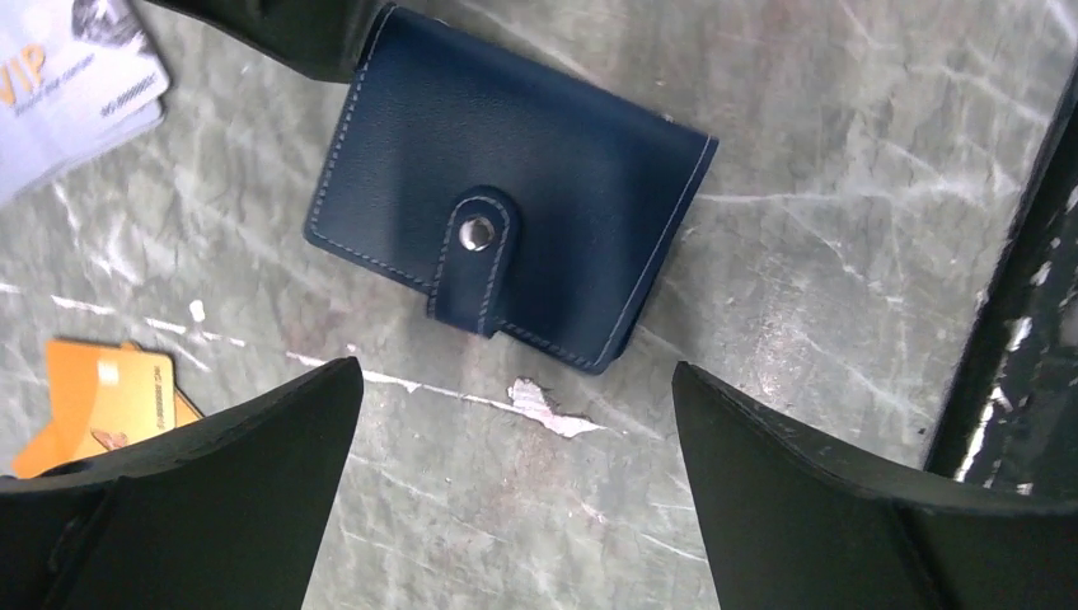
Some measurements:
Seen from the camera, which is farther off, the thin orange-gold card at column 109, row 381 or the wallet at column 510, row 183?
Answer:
The thin orange-gold card
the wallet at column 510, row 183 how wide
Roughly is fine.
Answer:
4 in
